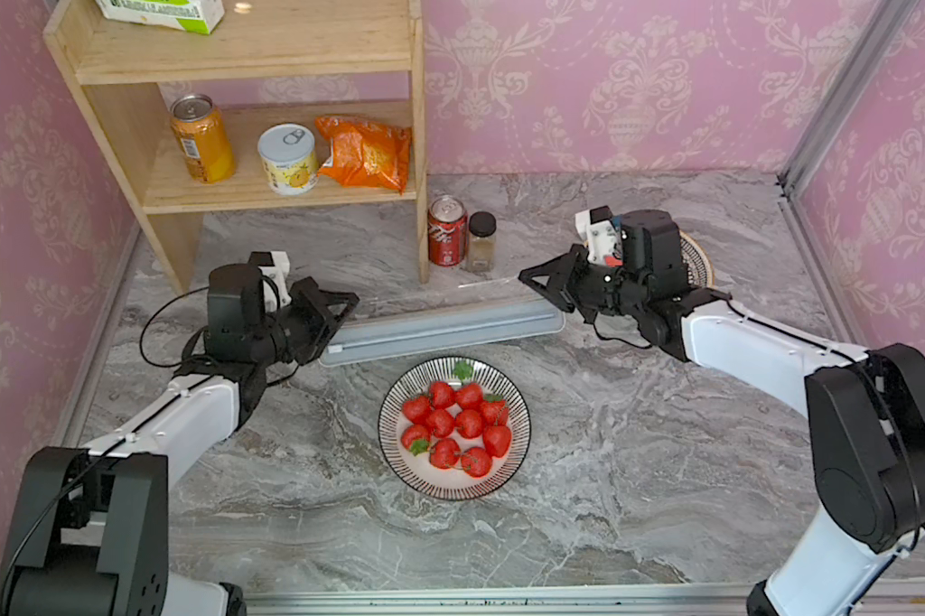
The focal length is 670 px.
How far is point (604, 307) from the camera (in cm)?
81.1
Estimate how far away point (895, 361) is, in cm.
50.6
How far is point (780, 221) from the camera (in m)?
1.182
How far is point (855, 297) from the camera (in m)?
1.097
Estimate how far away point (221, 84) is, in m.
1.109
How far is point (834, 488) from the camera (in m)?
0.507
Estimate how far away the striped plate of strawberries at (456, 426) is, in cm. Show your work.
Actual size ≈ 20.6 cm
Edge pixels: (379, 426), (533, 426)
Size in the image = 533 - 379 = 154 px
Depth = focal length × actual size / size in the image = 670 × 20.6 / 154 = 89.6 cm
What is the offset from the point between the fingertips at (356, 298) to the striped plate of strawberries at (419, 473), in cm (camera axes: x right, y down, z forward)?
8.5, 22.6, -2.1
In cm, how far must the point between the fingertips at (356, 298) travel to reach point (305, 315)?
10.5
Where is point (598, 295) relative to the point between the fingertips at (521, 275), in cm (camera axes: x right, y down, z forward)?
7.9, 2.0, -10.3
